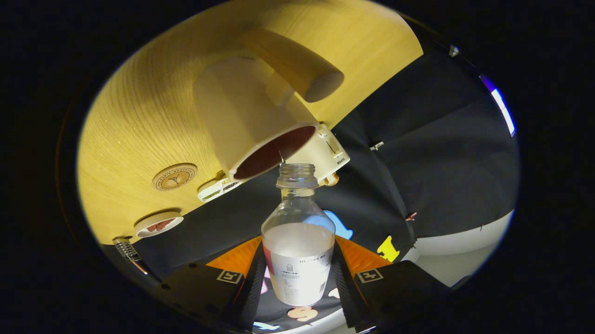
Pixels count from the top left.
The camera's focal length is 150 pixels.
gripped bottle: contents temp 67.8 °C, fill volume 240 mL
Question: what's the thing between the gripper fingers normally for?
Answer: holding liquids

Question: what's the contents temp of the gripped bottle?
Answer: The contents are at 67.8 °C.

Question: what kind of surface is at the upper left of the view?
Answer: It's a light wood-grain surface, like a tabletop.

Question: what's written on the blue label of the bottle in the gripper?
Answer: The bottle's label is white, not blue, and its print is too small to read.

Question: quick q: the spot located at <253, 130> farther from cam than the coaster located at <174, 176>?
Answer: no

